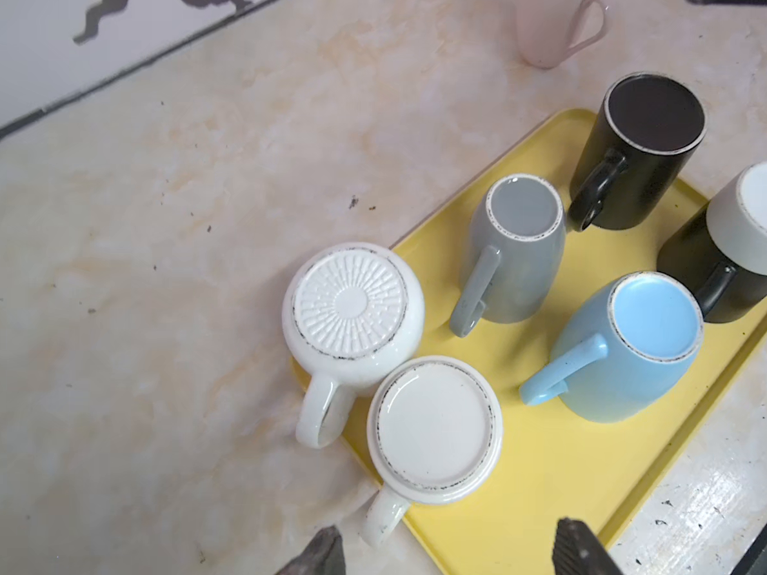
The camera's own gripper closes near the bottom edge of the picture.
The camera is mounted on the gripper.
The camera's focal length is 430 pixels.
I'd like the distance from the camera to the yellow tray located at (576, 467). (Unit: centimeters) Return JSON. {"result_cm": 32.6}
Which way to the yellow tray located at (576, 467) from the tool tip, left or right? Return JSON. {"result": "right"}
